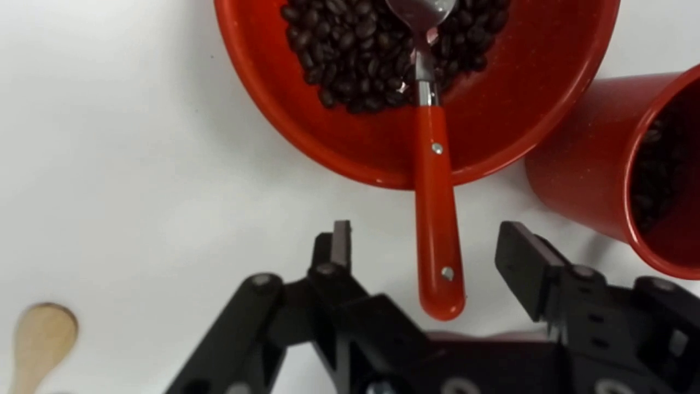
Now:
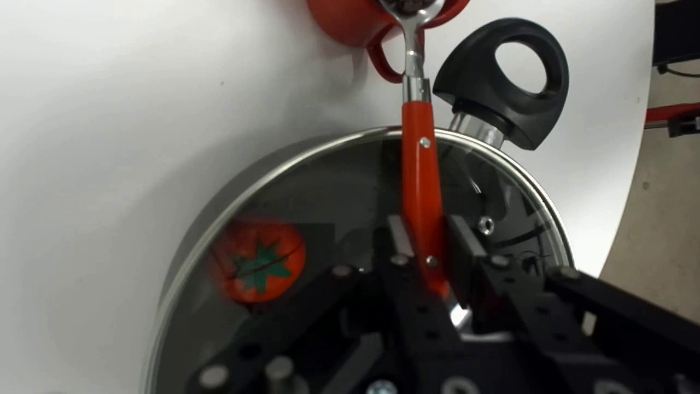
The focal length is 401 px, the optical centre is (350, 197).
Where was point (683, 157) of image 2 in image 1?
out of view
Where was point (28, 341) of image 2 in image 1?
out of view
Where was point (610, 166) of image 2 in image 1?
out of view
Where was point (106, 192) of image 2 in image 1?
out of view
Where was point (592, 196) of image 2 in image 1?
out of view
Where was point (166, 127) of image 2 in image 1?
hidden
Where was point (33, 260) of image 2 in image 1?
out of view
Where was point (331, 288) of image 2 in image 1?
on the gripper
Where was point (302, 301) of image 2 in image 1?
on the gripper
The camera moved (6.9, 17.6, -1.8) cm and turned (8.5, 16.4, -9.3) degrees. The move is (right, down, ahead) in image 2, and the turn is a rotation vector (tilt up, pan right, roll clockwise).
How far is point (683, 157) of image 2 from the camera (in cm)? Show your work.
Same point in image 1: out of view, so can't triangulate
Depth by eye ≈ 199.6 cm
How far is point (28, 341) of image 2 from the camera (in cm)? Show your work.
Same point in image 1: out of view, so can't triangulate
Depth by eye ≈ 23.9 cm
